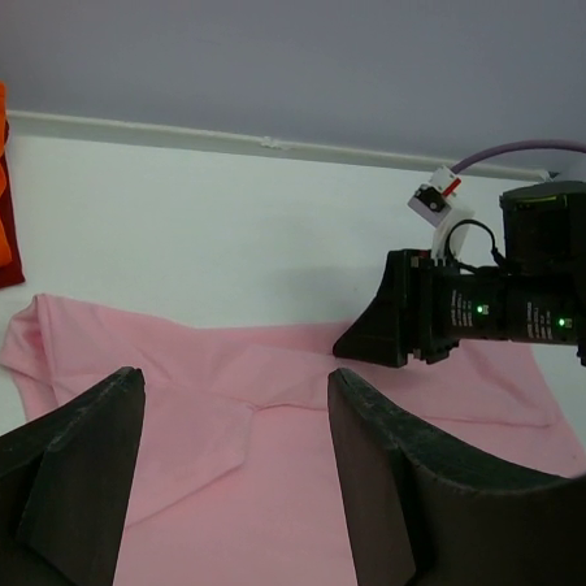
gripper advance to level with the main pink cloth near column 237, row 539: 3.5 cm
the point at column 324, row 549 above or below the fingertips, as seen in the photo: below
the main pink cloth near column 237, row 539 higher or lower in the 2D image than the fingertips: lower
